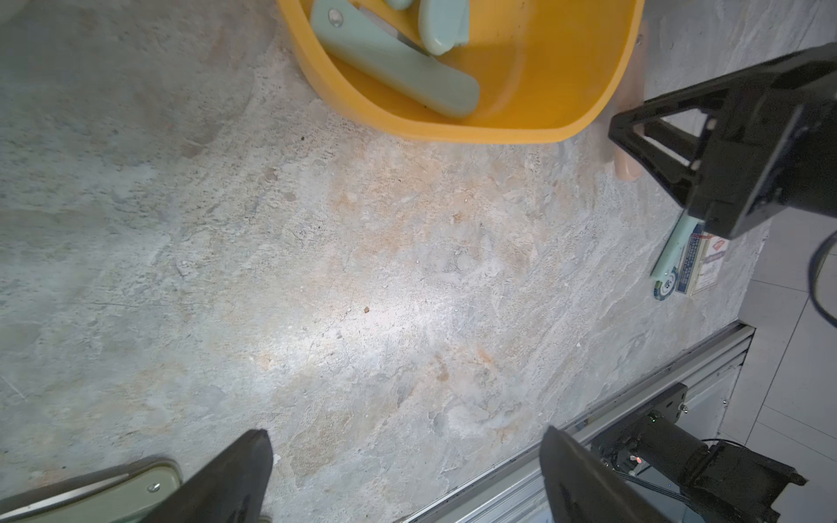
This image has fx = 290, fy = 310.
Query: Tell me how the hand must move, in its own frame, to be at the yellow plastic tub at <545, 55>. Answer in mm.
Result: right 80 mm / up 117 mm / forward 143 mm
